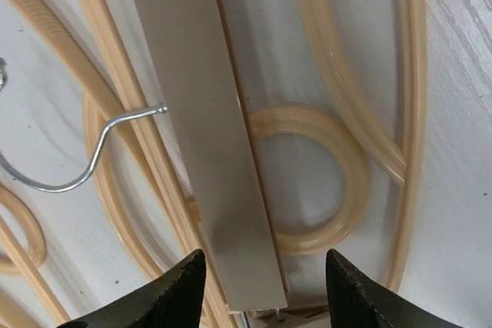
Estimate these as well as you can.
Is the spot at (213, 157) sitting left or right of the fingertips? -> left
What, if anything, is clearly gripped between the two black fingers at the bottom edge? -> Nothing clearly gripped
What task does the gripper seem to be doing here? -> Possibly reaching for the flat bar
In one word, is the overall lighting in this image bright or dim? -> Dim
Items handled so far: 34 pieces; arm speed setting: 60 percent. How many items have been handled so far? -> 34 pieces have been handled so far.
